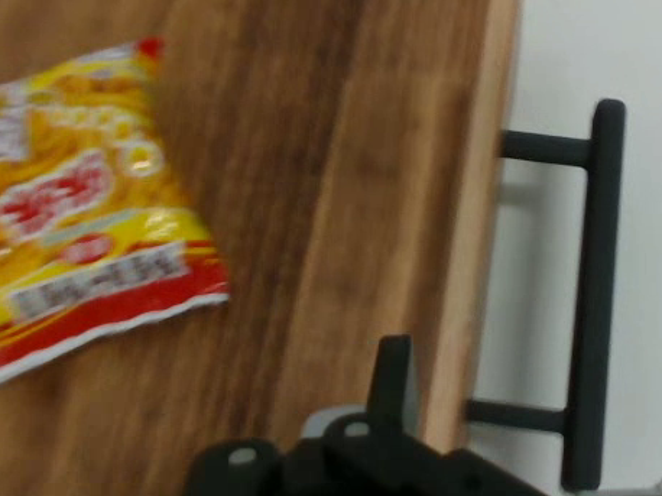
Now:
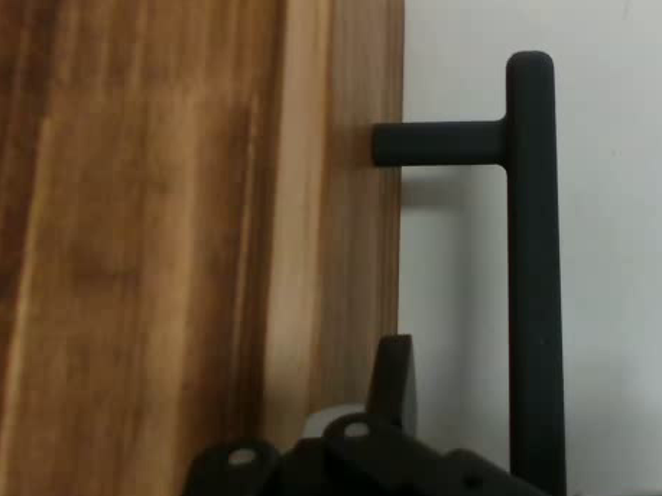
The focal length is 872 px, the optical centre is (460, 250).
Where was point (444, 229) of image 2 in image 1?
[531, 220]
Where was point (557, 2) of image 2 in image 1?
[623, 85]
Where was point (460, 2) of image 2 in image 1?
[557, 75]
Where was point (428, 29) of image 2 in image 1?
[533, 89]
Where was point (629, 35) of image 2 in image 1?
out of view
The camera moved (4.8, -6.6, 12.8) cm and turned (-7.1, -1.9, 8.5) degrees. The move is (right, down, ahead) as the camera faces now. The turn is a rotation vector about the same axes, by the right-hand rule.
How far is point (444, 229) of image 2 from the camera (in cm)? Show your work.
In image 1: (531, 220)
Lens distortion: small
Without the rotation = (531, 220) rotated by (7.1, 1.9, -8.5) degrees = (548, 98)
Shift in y = 98 − 229 = -131 px
Pixels from centre = 98 − 250 = -152 px
Depth = (focal length × move down − pixels from centre × move ahead) ÷ shift = (872 × (-6.6) − (-152) × 12.8) ÷ (-131) = (-5755.2 − (-1945.6)) ÷ (-131) = -3809.6 ÷ (-131) = 29.1 cm
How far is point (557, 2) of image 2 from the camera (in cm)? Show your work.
In image 1: (623, 85)
Lens distortion: small
Without the rotation = (623, 85) rotated by (7.1, 1.9, -8.5) degrees = (624, -57)
Shift in x = 624 − 557 = 67 px
Pixels from centre = 624 − 460 = 164 px
Depth = (focal length × move right − pixels from centre × move ahead) ÷ shift = (872 × 4.8 − 164 × 12.8) ÷ 67 = (4185.6 − 2099.2) ÷ 67 = 2086.4 ÷ 67 = 31.1 cm
